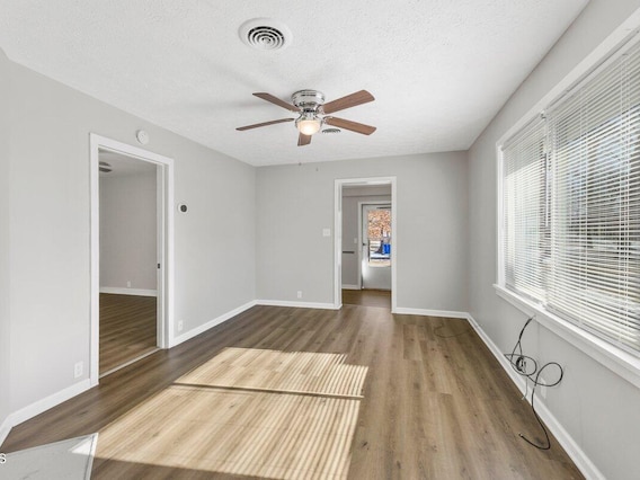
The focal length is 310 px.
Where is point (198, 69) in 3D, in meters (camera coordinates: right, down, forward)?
(-0.90, -1.26, 2.24)

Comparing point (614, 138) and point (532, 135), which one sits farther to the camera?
point (532, 135)

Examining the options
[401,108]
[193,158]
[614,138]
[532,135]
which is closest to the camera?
[614,138]

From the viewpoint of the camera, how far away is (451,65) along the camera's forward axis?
2.29m

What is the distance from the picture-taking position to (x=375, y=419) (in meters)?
2.23

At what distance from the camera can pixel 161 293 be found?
352cm

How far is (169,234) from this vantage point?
3532 millimetres

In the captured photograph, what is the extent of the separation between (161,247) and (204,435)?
222 cm

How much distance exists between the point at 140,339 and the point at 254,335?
141 centimetres

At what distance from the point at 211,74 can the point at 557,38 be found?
2335mm

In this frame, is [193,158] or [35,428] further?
[193,158]

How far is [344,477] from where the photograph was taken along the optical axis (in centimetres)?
170

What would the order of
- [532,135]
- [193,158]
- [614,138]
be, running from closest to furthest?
1. [614,138]
2. [532,135]
3. [193,158]

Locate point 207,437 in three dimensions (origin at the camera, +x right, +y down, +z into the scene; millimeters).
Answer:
(-737, 1292, 1992)

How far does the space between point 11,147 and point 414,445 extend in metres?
3.33

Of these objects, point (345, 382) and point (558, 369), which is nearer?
point (558, 369)

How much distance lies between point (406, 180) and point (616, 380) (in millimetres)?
3879

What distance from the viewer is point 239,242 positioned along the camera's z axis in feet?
16.8

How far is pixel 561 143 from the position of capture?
2.09m

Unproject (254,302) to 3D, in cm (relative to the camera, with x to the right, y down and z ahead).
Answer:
(-122, 115, 563)

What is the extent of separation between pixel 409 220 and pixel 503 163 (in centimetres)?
192

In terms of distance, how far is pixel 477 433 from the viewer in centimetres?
209

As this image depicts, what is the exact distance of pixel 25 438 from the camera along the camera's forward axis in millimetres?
1931
